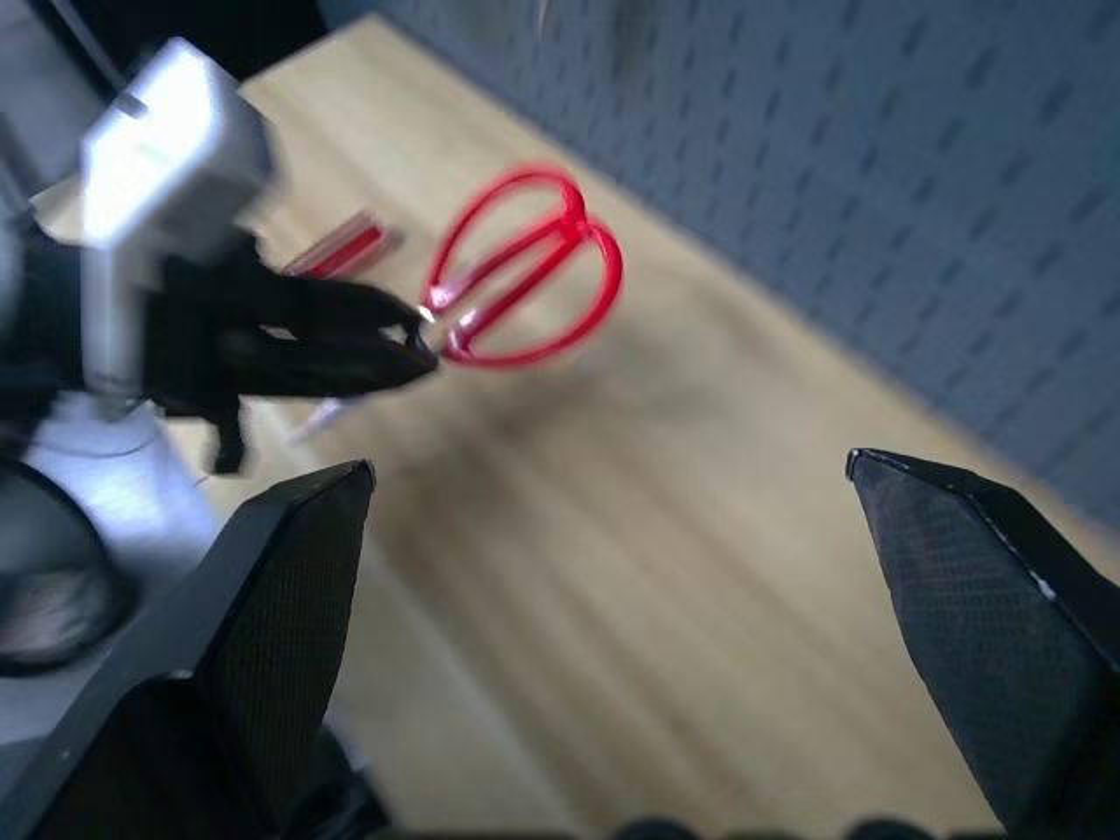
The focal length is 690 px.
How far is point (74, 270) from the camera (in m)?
0.20
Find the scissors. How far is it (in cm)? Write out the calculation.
Pixel: (569, 228)
Endpoints: (442, 331), (595, 219)
Span in the image = sqrt((595 - 442)**2 + (331 - 219)**2) = 190 px
Physical span ~ 7.7 cm
Depth = focal length * physical span / span in the image = 690 * 7.7 / 190 = 28.0 cm
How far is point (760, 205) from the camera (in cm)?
32.6
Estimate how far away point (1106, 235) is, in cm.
21.1
